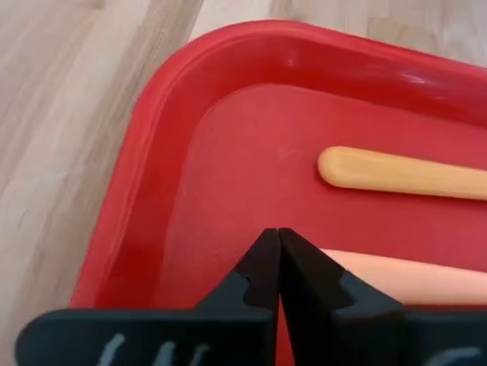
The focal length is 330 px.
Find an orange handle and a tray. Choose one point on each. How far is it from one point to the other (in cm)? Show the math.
Orange handle: at (354, 168), depth ≈ 13.8 cm
Tray: at (277, 89), depth ≈ 15.7 cm
Difference across the image ≈ 4.9 cm
Depth difference = 15.7 - 13.8 = 1.9 cm
Distance = sqrt(difference across the image^2 + depth difference^2) = sqrt(4.9^2 + 1.9^2) = 5.3 cm
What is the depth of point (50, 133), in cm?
13.5
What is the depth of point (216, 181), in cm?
13.6
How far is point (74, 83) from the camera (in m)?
0.145
